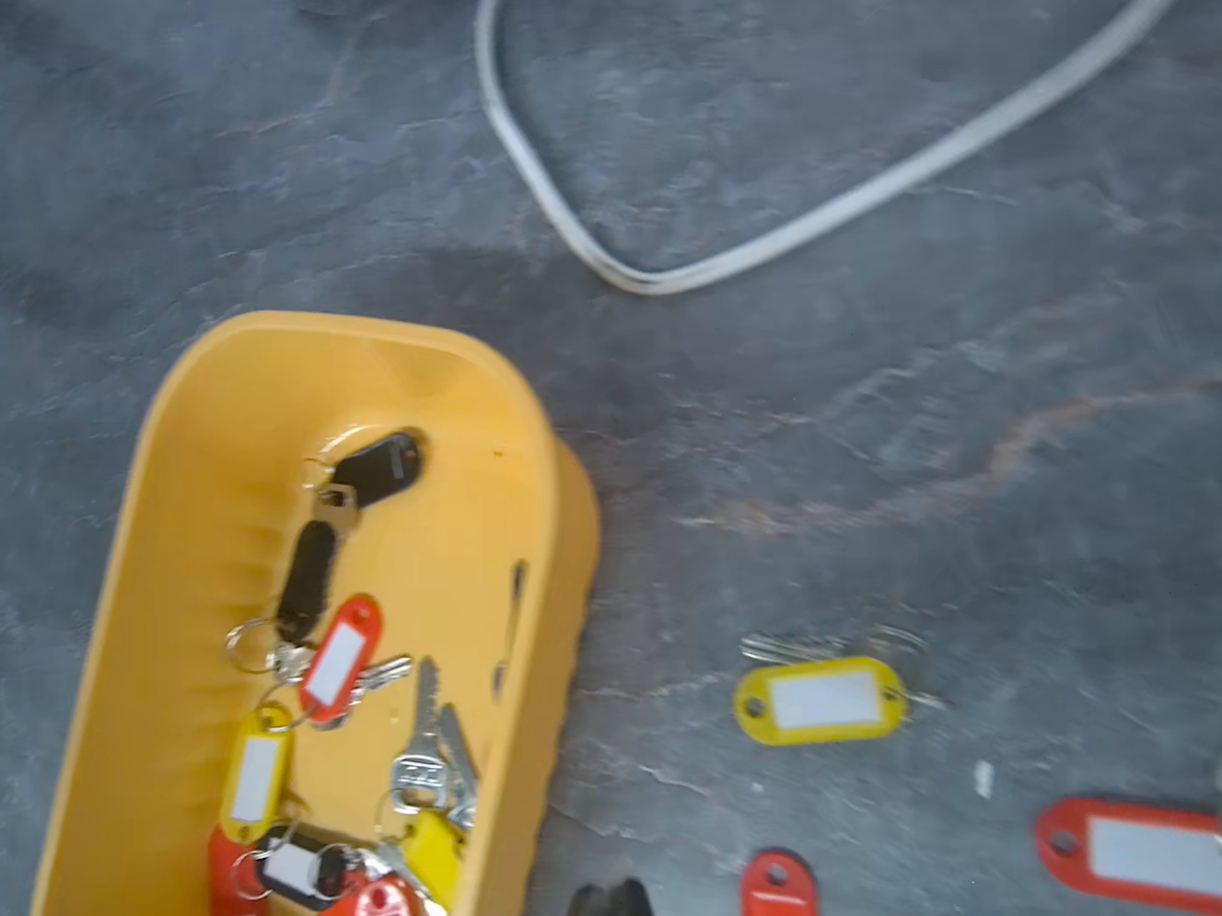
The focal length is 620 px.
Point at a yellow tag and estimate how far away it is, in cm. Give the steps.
Pixel: (824, 701)
Opposite edges: (735, 708), (906, 694)
Apparent size = sqrt((906 - 735)**2 + (708 - 694)**2) = 172 px
Actual size ~ 5.0 cm
Depth = focal length * actual size / apparent size = 620 * 5.0 / 172 = 18.0 cm
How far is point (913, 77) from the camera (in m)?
0.198
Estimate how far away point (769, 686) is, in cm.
19.2
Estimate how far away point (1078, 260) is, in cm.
17.6
